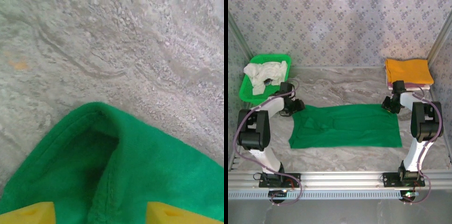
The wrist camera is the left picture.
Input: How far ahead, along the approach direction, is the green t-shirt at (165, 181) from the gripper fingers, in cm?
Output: 3.6 centimeters
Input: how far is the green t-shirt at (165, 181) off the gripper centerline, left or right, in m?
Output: 0.039 meters right
